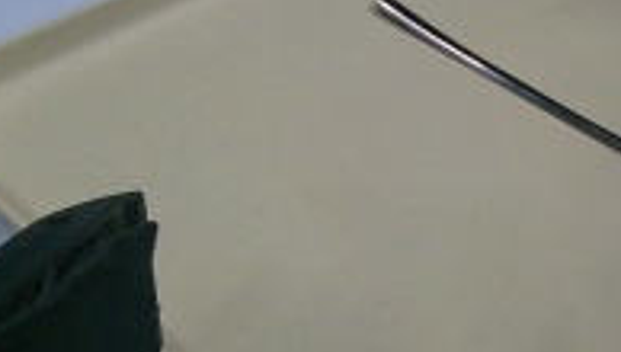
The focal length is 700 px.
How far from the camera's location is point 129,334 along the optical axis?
0.084m

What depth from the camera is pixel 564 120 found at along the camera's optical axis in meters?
0.247

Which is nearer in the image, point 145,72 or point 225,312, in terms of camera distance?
point 225,312

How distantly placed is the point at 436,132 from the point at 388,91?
0.026 meters

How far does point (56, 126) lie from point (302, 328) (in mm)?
106

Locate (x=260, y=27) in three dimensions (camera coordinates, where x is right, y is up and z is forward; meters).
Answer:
(-0.018, 0.057, 0.274)

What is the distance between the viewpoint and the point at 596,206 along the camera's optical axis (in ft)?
0.722

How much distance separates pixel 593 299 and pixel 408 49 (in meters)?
0.123

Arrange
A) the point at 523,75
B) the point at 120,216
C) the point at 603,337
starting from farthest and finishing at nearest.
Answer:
the point at 523,75 > the point at 603,337 > the point at 120,216

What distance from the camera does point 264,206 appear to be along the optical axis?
0.216m

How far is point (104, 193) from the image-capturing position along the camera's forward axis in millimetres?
217

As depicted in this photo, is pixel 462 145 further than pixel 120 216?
Yes

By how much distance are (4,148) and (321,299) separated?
0.354 ft

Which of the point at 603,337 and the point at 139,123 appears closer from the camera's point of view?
the point at 603,337

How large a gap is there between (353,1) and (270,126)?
8.2 centimetres

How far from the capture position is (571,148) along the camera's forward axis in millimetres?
238

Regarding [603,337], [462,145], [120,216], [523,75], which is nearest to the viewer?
[120,216]

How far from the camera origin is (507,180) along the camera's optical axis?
0.742ft

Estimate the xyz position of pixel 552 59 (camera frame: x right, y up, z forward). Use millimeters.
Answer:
(98, 48, 272)

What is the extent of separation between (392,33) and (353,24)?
0.016 metres

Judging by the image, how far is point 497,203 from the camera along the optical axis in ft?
0.720

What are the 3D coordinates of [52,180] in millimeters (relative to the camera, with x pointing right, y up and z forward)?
(-74, -2, 219)

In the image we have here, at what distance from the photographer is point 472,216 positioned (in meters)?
0.216
